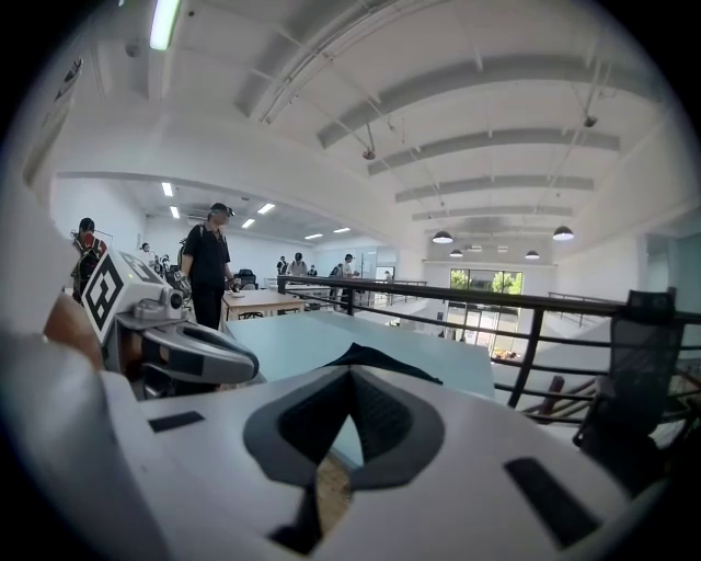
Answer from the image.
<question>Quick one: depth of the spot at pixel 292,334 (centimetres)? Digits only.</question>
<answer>77.4</answer>
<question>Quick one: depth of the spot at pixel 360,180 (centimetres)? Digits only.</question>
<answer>392.1</answer>
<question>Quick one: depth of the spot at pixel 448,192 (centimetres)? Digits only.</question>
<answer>395.6</answer>
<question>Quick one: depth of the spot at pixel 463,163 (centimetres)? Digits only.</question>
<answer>295.2</answer>
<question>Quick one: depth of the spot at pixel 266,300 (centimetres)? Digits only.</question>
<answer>163.5</answer>
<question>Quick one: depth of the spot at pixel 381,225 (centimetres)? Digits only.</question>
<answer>474.4</answer>
